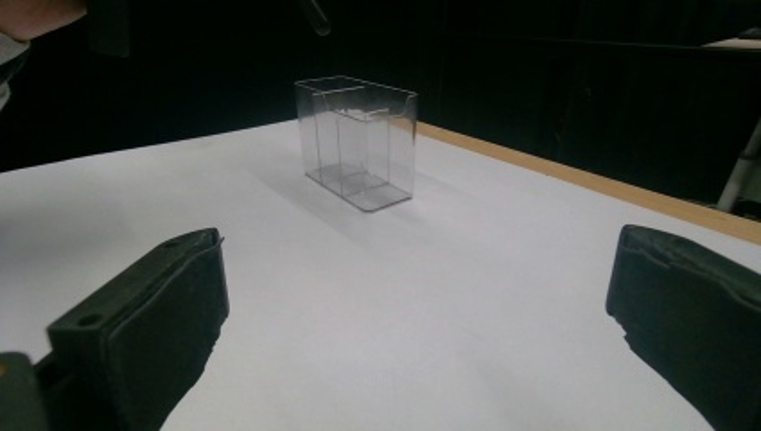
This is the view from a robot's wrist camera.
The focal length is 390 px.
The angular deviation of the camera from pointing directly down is 62°.
